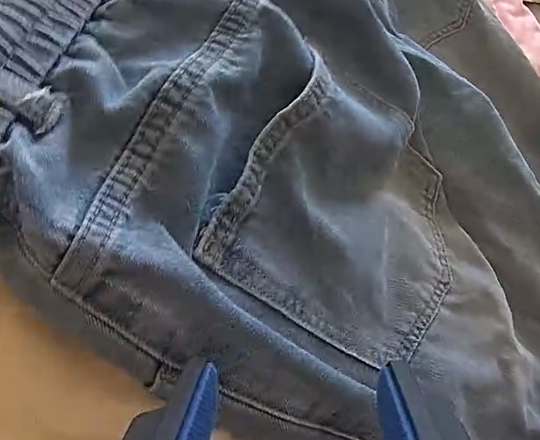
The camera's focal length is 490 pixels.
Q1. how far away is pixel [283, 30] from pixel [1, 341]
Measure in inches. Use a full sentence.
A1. Pixel [1, 341] and pixel [283, 30] sit about 6.7 in from each other.

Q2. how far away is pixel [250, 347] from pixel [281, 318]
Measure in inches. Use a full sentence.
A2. Pixel [281, 318] and pixel [250, 347] sit about 1.0 in from each other.

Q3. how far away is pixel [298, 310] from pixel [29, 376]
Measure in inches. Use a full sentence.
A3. Pixel [29, 376] and pixel [298, 310] sit about 4.3 in from each other.

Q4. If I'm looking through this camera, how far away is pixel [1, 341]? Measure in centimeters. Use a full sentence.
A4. Relative to the camera, pixel [1, 341] sits at a depth of 14.9 cm.

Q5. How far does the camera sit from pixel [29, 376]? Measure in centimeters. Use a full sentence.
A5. Looking through the camera, pixel [29, 376] is about 15.2 cm away.

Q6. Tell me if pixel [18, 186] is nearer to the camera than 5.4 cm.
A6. no

